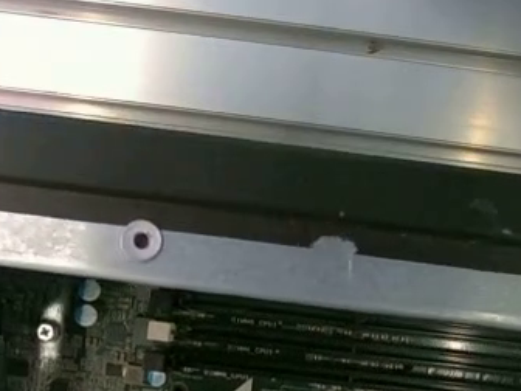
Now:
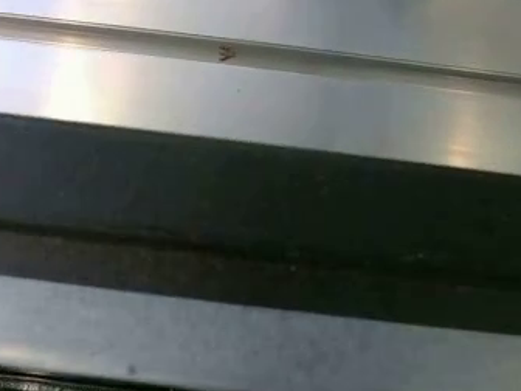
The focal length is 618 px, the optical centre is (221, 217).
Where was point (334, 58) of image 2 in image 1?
[473, 52]
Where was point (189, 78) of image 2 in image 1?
[344, 70]
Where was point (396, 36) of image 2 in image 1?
out of view
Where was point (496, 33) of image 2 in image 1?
out of view
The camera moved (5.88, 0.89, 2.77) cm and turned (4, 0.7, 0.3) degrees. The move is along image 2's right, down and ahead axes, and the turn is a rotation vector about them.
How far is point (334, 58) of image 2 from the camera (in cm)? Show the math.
Match in image 1: (473, 52)
Lens distortion: small
With the camera's turn undone = (473, 52) rotated by (-4, -0.7, -0.3) degrees = (460, 97)
Disparity in x = 460 - 334 = 126 px
Pixels from centre = 460 - 221 = 239 px
Depth = (focal length · move right - pixels from centre · move ahead) / disparity = (618 · 5.88 - 239 · 2.77) / 126 = (3633.84 - 662.03) / 126 = 2971.81 / 126 = 23.6 cm
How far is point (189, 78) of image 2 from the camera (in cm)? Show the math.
Match in image 1: (344, 70)
Lens distortion: small
With the camera's turn undone = (344, 70) rotated by (-4, -0.7, -0.3) degrees = (334, 115)
Disparity in x = 334 - 189 = 145 px
Pixels from centre = 334 - 221 = 113 px
Depth = (focal length · move right - pixels from centre · move ahead) / disparity = (618 · 5.88 - 113 · 2.77) / 145 = (3633.84 - 313.01) / 145 = 3320.83 / 145 = 22.9 cm
